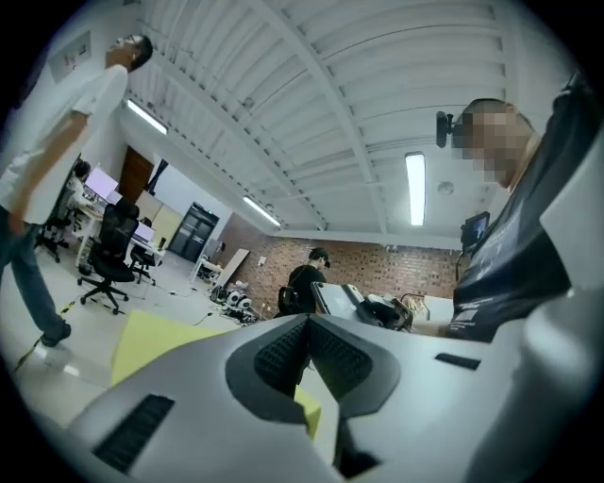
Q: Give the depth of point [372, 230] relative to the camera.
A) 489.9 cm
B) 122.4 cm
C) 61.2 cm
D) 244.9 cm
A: D
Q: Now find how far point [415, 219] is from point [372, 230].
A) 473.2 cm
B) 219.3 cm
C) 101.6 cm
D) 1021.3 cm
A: C
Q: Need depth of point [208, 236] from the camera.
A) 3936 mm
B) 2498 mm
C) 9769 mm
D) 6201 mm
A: D
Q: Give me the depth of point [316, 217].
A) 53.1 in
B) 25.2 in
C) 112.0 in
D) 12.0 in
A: C
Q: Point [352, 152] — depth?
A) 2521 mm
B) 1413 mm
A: B
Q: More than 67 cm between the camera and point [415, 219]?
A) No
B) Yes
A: B
